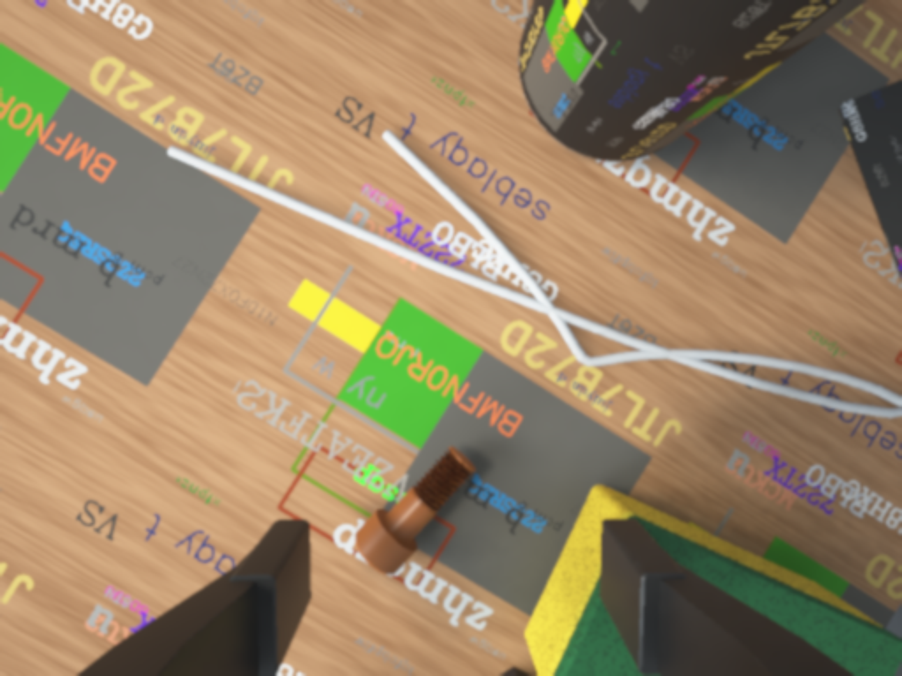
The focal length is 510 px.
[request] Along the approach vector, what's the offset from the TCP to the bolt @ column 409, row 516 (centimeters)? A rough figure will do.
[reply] approximately 2 centimeters
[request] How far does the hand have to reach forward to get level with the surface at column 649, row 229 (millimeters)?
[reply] approximately 44 millimeters
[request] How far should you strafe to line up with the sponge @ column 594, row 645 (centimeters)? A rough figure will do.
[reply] 4 centimeters to the right
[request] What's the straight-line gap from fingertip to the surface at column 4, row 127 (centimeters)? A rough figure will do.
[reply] approximately 20 centimeters
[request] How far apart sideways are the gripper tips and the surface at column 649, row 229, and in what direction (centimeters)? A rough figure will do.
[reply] 7 centimeters to the right
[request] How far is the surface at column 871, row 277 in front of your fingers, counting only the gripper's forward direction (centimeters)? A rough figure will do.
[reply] approximately 5 centimeters
